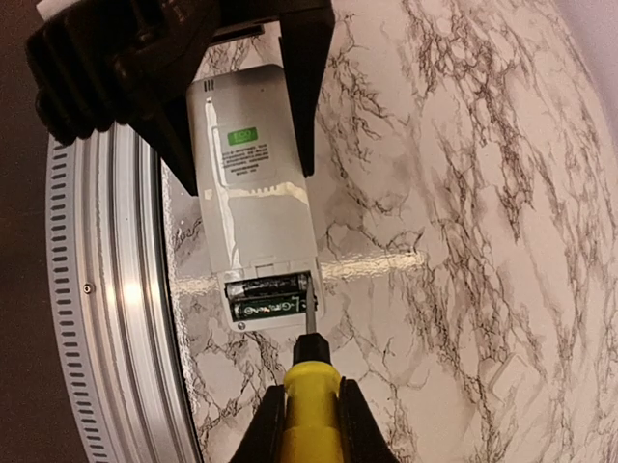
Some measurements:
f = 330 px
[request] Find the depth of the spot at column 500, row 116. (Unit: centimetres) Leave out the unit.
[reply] 35.9
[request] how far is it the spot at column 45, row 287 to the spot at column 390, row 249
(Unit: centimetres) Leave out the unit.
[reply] 35.5
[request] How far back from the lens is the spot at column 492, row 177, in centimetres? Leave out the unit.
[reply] 34.5
